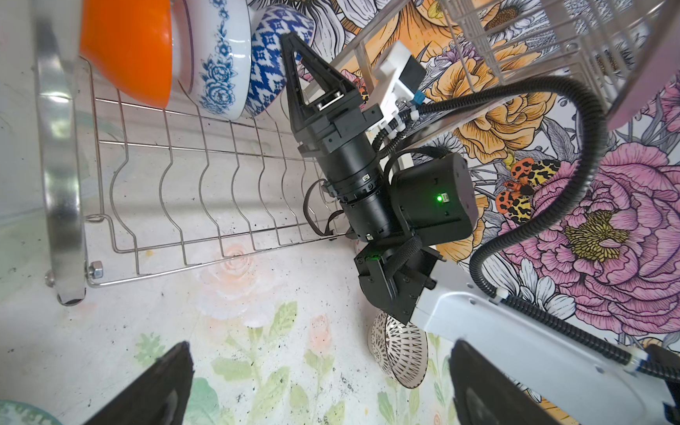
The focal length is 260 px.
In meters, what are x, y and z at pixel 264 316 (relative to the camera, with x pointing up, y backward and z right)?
(-0.115, -0.308, -0.091)

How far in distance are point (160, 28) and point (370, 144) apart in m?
0.189

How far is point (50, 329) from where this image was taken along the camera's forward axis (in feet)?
0.596

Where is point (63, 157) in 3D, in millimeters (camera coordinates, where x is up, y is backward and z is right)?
(22, -105, -119)

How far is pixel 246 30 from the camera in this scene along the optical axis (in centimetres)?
20.9

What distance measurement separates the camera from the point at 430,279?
0.271 metres

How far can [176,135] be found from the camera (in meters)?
0.289

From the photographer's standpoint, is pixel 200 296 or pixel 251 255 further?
pixel 251 255

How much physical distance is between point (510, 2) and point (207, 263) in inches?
24.75

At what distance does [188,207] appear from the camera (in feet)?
0.908

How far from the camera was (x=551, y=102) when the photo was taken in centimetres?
64.5

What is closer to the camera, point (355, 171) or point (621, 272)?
point (355, 171)

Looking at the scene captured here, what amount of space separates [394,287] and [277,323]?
14.9cm

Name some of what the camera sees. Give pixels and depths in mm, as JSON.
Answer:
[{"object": "dish rack", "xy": [59, 145], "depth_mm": 104}]

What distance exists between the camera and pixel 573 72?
0.767 feet

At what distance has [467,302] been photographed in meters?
0.256

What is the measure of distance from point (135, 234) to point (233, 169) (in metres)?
0.131

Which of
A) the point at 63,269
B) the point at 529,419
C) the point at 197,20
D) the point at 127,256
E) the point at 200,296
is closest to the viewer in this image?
the point at 529,419
